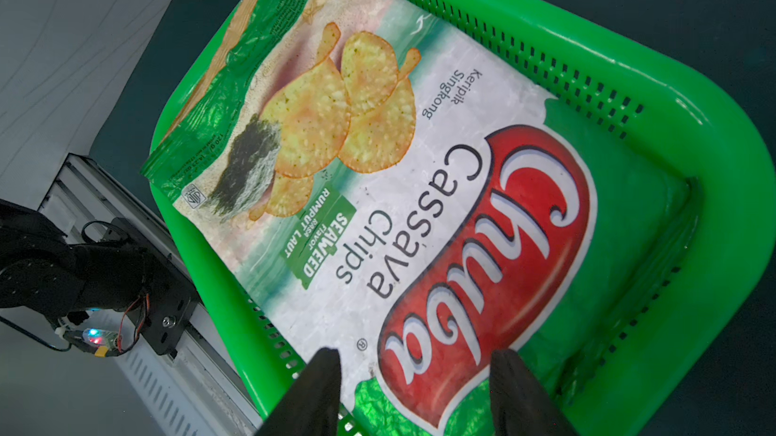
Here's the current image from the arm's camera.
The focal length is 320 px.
In the direction the gripper is pointing, how far off is the green-white seaweed Cassava Chips bag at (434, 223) (centimetres)? Reply in plain English. The approach depth from the fingertips to the green-white seaweed Cassava Chips bag is about 7.5 cm.
In the end effector's frame, what displacement reaches the basket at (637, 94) (centimetres)? Reply in plain English. Relative to the gripper's fingertips, the basket is positioned 11.8 cm to the right, 5.5 cm up and 10.6 cm forward.
side-to-side offset of the green-white seaweed Cassava Chips bag from fingertips
Measure in centimetres. Reply in plain English. The side offset from the fingertips to the green-white seaweed Cassava Chips bag works out to 1.2 cm to the right.
